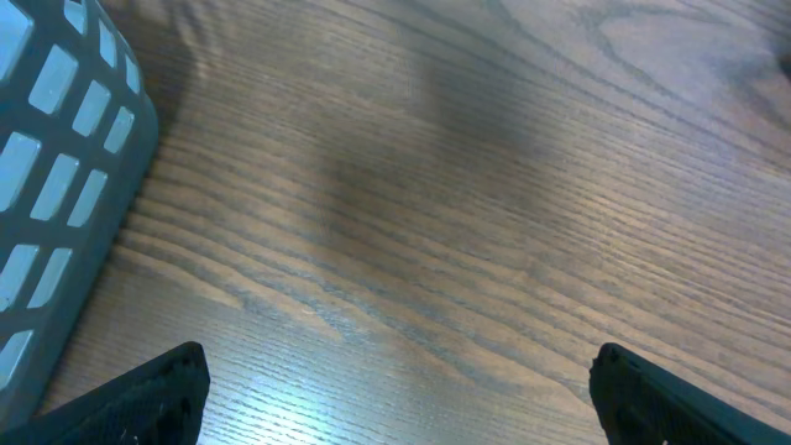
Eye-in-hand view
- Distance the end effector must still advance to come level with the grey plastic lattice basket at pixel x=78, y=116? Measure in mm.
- Approx. 87 millimetres.
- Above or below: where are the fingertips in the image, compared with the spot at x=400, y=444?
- In the image, the fingertips are above the spot at x=400, y=444.
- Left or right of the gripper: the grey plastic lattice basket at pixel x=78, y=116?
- Pretty sure it's left.
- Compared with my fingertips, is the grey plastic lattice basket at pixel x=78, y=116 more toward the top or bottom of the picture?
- The grey plastic lattice basket at pixel x=78, y=116 is closer to the top edge than the fingertips.
